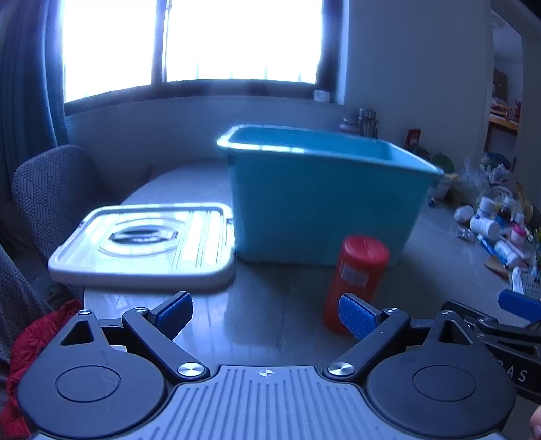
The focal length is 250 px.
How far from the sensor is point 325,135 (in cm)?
46.2

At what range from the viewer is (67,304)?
0.49 metres

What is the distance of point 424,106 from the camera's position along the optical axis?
83.4 centimetres

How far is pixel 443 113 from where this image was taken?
84.6cm

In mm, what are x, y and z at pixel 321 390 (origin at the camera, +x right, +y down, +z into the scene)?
(12, 40, 50)

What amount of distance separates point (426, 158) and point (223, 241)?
883 mm

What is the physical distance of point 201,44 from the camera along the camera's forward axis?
84.3cm

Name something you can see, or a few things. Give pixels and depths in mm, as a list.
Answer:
- white lid [145, 244]: 364 mm

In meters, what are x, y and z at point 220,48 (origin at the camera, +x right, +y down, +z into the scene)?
(-0.200, -0.711, 0.865)

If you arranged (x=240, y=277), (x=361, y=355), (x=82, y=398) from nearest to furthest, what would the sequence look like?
1. (x=82, y=398)
2. (x=361, y=355)
3. (x=240, y=277)

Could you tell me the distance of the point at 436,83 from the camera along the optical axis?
786 millimetres

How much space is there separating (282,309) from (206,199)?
354mm

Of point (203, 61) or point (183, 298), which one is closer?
point (183, 298)

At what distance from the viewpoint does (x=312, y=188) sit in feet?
0.97

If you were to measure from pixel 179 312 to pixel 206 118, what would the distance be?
851 millimetres

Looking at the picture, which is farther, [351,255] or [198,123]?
[198,123]

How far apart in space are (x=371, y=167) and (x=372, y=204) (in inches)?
2.06

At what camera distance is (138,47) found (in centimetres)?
79.5
